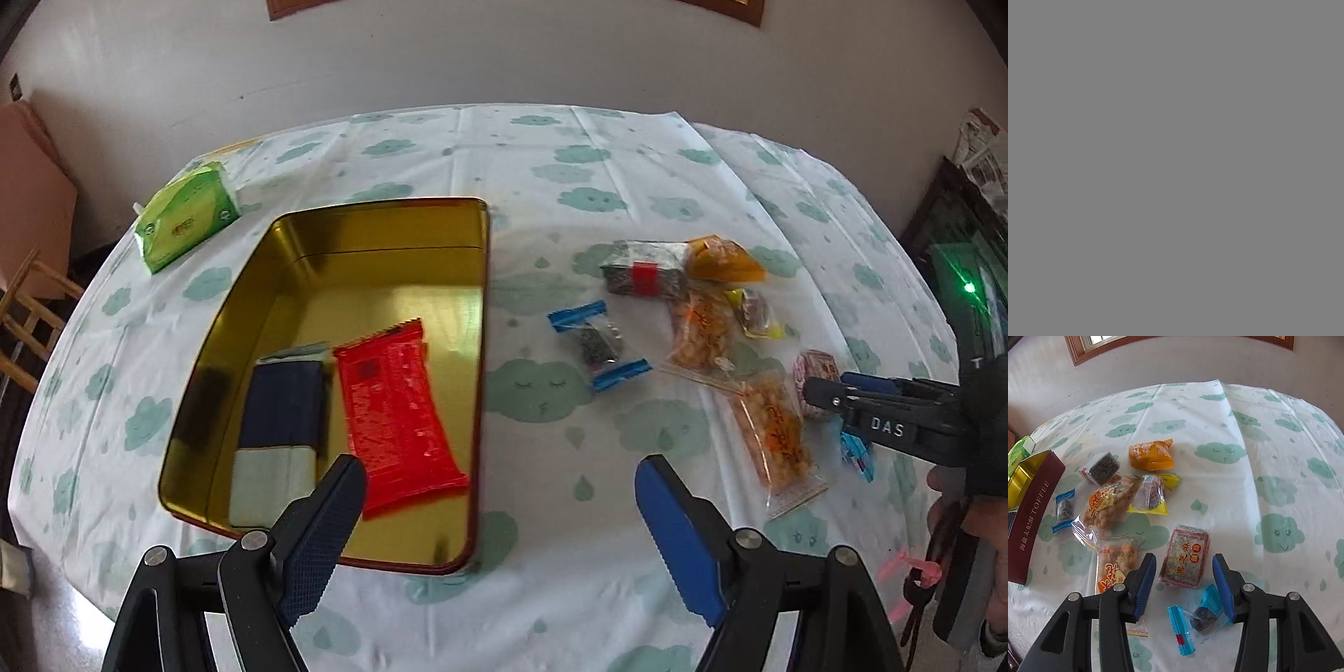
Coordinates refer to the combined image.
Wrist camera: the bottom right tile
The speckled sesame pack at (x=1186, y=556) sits 12.1 cm from the camera.
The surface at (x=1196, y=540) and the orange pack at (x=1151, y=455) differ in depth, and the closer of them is the surface at (x=1196, y=540).
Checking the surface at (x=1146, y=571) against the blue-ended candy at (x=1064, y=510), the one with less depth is the surface at (x=1146, y=571).
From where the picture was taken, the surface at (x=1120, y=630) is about 4.6 cm away.
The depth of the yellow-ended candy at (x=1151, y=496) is 15.8 cm.
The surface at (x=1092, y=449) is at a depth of 25.7 cm.
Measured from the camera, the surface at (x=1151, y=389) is 39.1 cm away.
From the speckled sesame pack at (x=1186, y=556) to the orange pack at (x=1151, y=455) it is 11.5 cm.
